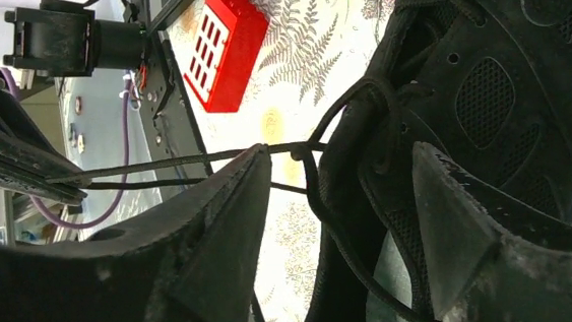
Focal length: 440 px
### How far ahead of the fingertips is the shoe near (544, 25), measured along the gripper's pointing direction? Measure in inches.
1.1 inches

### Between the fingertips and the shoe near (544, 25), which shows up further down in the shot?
The fingertips

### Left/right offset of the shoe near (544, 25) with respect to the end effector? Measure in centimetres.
Right: 6.6 centimetres

